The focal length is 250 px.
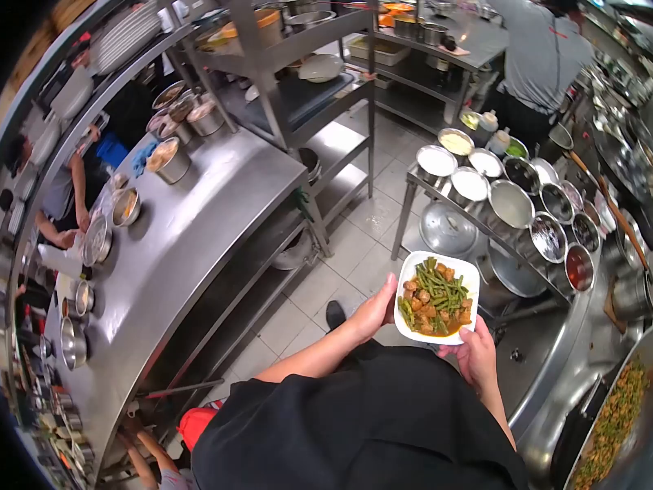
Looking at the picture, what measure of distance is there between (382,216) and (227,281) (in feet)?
3.52

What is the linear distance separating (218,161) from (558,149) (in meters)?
1.86

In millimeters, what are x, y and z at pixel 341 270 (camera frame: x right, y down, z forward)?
(93, 159, 1550)

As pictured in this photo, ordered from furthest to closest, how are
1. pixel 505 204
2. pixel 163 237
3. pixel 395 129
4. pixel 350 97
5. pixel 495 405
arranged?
1. pixel 395 129
2. pixel 350 97
3. pixel 163 237
4. pixel 505 204
5. pixel 495 405

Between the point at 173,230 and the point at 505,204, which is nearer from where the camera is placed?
the point at 505,204

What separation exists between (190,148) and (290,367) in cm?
96.7

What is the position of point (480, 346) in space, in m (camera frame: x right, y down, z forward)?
(0.237, 0.161, 0.315)

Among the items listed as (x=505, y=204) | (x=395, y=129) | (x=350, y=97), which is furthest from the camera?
(x=395, y=129)

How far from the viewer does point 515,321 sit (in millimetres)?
886

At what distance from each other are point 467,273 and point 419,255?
0.10 meters

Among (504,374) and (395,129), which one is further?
(395,129)

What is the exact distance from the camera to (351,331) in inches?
14.89

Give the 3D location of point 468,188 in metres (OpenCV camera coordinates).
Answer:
(0.417, -0.172, 0.643)

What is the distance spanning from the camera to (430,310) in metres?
0.37

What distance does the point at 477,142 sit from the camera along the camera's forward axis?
68.2 cm

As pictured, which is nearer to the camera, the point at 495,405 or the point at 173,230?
the point at 495,405

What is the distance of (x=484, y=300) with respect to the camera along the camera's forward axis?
1041 mm

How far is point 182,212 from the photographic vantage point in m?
0.77

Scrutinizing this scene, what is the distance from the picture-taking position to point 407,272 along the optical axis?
41.3 centimetres

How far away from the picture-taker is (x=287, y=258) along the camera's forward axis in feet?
3.86

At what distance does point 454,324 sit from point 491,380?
0.404ft

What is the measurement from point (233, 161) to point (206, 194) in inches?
5.90

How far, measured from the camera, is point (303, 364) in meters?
0.39
